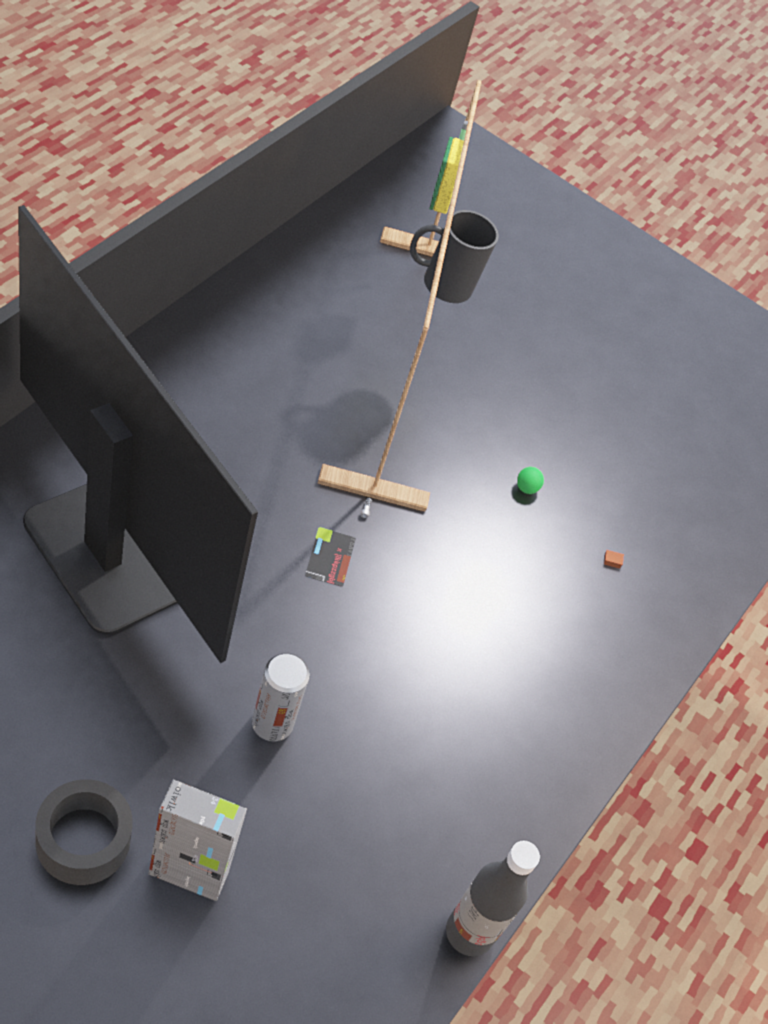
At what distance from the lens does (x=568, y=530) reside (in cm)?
201.4

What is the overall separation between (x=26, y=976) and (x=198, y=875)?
210mm

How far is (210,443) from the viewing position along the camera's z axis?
1977 mm

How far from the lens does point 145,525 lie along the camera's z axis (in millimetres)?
1692

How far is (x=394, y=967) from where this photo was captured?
5.199ft

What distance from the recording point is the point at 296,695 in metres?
1.631

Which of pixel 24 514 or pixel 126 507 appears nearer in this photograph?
pixel 126 507

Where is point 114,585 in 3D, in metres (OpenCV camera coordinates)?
(-0.349, 0.095, 1.796)

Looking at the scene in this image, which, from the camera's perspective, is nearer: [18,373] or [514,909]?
[514,909]

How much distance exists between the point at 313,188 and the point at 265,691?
99.0 cm

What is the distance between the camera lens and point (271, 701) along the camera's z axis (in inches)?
64.64

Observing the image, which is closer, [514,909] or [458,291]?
[514,909]

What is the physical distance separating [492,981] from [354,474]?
1124mm

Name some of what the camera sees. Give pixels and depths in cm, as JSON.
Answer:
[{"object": "ball", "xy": [530, 480], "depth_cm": 201.0}, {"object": "bottle", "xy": [492, 901], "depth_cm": 149.6}]

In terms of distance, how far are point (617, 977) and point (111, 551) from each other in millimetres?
1427

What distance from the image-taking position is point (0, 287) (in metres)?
3.331

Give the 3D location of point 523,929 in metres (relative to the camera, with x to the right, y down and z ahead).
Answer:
(0.266, 0.796, 2.642)

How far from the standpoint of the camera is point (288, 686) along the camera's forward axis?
1.618 meters
